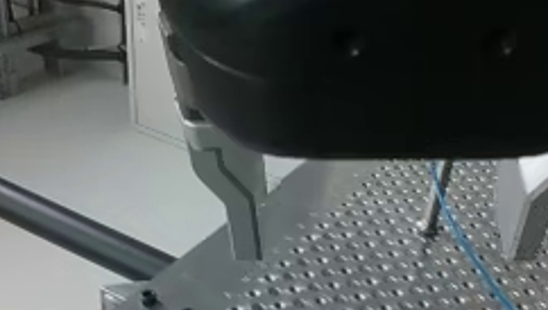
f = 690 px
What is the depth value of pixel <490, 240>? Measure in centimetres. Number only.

53.4

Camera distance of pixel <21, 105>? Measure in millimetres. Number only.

2125

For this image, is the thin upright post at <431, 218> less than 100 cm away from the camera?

Yes.

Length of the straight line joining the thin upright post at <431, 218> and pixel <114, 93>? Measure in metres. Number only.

1.843

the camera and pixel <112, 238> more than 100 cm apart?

No.

